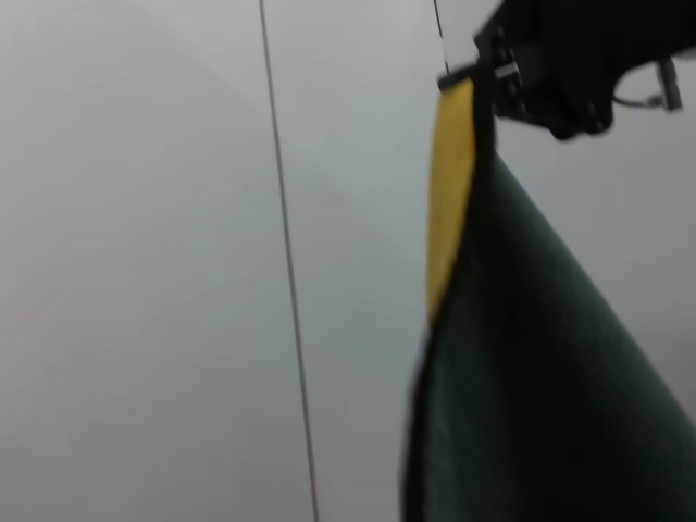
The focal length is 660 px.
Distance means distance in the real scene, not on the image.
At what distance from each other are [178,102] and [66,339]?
23.8 cm

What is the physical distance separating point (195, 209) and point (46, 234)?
0.135 metres

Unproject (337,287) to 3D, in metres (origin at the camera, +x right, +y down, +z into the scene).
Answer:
(-0.003, 0.024, 0.715)

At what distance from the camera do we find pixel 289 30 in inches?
29.61

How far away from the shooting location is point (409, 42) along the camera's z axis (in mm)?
967

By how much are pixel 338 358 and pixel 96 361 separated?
0.867 ft

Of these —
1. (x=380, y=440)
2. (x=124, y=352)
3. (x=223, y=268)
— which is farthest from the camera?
(x=380, y=440)

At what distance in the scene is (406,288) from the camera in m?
0.812

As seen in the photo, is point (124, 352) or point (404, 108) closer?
point (124, 352)

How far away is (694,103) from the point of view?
33.72 inches

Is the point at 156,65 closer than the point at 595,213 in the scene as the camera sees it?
Yes

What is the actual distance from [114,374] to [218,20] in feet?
1.206

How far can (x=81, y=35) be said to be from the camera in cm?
54.2

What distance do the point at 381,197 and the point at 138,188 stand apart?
33.9 centimetres

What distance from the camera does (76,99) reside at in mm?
531

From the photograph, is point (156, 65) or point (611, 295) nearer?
point (156, 65)

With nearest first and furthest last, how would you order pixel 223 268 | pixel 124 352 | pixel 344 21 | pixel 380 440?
1. pixel 124 352
2. pixel 223 268
3. pixel 380 440
4. pixel 344 21

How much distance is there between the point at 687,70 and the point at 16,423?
0.864 metres

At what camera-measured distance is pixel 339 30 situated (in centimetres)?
83.3

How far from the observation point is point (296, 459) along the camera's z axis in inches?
24.23

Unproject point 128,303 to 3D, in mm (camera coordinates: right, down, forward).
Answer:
(-169, 31, 530)

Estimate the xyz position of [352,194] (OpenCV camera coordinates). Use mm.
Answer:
(14, -83, 771)

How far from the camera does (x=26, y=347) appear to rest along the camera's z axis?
0.469 m
